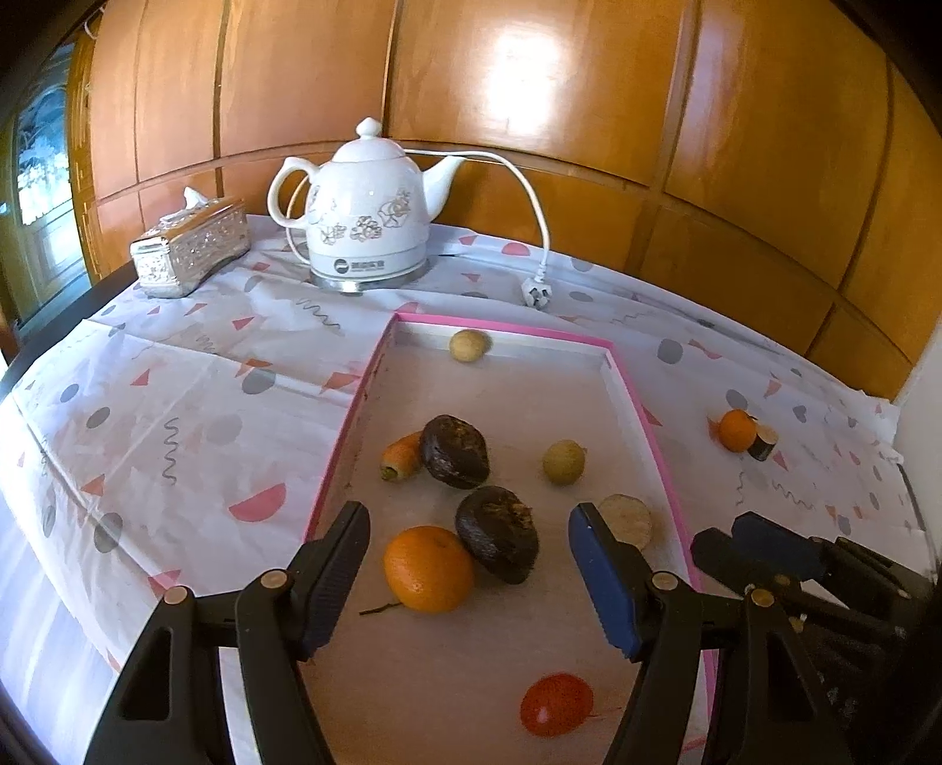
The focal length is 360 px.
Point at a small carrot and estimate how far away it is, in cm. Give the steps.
Location: (402, 455)
Edge pixels: (400, 438), (400, 480)
Apparent span = 480 − 438 = 42 px
Real span ≈ 2.3 cm
Distance = focal length × real span ÷ apparent span = 360 × 2.3 ÷ 42 = 19.7 cm
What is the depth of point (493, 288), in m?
0.405
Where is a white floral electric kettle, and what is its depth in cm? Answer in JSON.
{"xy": [368, 209], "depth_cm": 31.7}
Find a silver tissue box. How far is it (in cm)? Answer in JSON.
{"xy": [189, 250], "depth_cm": 34.2}
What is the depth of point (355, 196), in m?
0.309
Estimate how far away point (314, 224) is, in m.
0.332
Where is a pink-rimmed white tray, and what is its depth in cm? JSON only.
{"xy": [530, 392], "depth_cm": 27.2}
